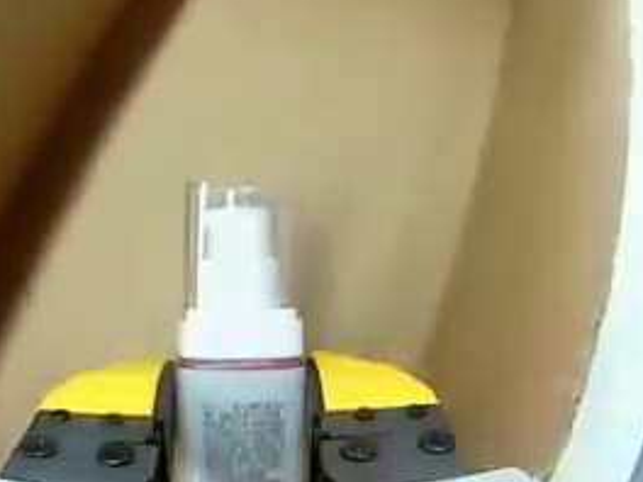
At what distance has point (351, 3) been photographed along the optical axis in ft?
0.625

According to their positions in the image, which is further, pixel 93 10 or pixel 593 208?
pixel 93 10

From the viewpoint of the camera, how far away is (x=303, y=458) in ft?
0.321

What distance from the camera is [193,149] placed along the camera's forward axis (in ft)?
0.555

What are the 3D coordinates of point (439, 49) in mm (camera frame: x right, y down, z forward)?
(49, -74, 192)

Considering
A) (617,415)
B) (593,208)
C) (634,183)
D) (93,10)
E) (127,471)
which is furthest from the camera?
(634,183)

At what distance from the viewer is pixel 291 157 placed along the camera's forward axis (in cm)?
17.5

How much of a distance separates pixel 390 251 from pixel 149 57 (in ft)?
0.367

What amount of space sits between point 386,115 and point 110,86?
0.334 feet

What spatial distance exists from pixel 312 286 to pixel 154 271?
51 millimetres

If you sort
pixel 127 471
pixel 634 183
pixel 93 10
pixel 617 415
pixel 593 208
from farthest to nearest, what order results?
pixel 634 183 > pixel 617 415 > pixel 93 10 > pixel 593 208 > pixel 127 471

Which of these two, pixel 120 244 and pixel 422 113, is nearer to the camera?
pixel 120 244

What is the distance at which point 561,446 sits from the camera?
82 millimetres

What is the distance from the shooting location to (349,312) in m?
0.168

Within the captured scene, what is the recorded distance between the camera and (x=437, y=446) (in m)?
0.078

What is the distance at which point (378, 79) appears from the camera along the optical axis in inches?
7.31

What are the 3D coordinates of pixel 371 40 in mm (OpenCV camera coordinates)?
(21, -77, 189)

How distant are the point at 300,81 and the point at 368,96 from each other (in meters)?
0.026

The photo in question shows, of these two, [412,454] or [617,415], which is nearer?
[412,454]

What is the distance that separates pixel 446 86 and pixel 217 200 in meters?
0.116

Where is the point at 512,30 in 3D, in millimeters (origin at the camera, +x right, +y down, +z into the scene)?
(83, -83, 191)

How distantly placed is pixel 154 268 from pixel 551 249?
11.7 cm

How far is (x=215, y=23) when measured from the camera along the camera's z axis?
0.589ft
